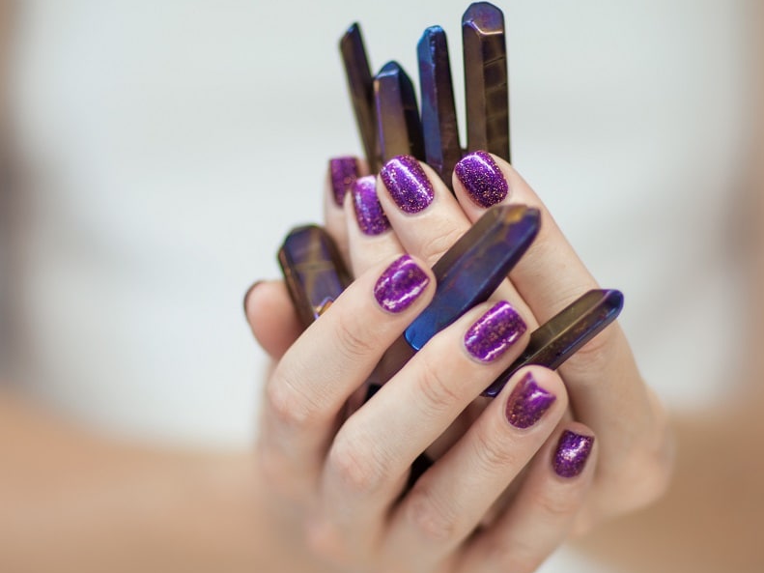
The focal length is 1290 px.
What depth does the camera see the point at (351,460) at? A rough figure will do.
52 cm
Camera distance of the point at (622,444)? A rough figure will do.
56 cm
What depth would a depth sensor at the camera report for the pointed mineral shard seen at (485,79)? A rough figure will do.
51 cm
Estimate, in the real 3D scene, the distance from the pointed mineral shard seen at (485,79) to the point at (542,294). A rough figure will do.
9 cm
